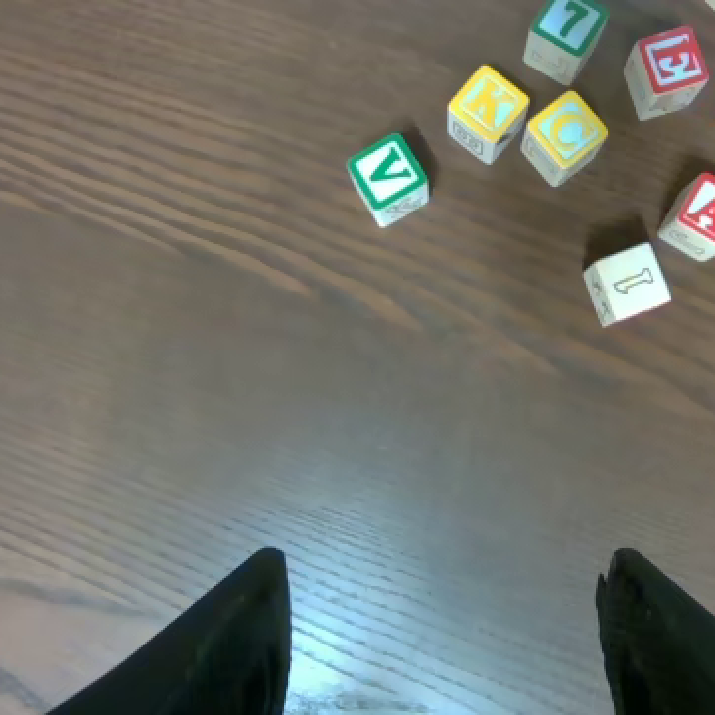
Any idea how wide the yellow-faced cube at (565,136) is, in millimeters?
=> Probably around 38 mm.
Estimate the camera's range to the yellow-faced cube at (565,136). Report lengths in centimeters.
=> The yellow-faced cube at (565,136) sits about 31.4 cm away.
